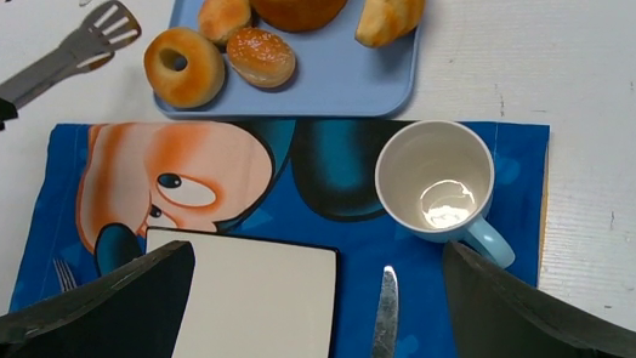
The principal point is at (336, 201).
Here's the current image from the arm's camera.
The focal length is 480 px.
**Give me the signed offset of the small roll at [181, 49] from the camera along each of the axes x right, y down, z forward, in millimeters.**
(-167, -164, 509)

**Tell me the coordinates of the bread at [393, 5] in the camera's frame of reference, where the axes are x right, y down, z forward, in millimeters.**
(50, -170, 411)

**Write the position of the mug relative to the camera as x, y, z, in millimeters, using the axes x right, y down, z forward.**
(83, -24, 403)

